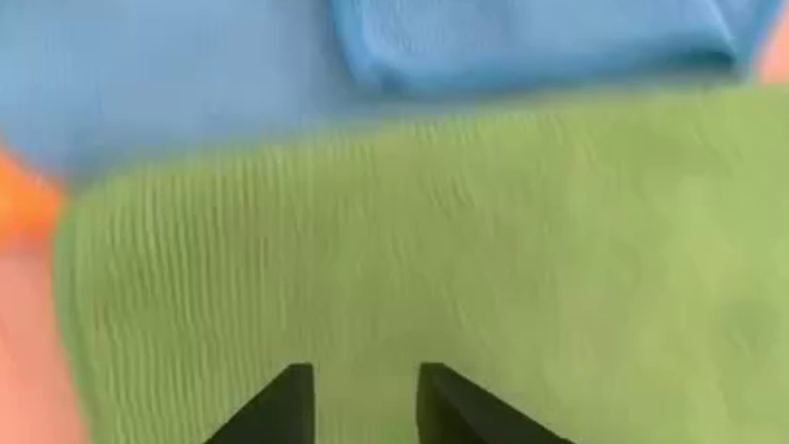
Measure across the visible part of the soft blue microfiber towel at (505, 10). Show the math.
Actual span ≈ 10.5 cm
Edges: (334, 10), (778, 10)
Span in the image = 778 − 334 = 444 px
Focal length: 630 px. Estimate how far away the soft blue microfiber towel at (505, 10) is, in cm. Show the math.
Depth = focal length × actual span / span in the image = 630 × 10.5 / 444 = 14.9 cm
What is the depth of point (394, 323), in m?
0.144
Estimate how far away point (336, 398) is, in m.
0.145
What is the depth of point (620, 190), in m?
0.144
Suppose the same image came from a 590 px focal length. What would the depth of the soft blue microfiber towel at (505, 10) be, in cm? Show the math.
Depth = focal length × actual span / span in the image = 590 × 10.5 / 444 = 14.0 cm
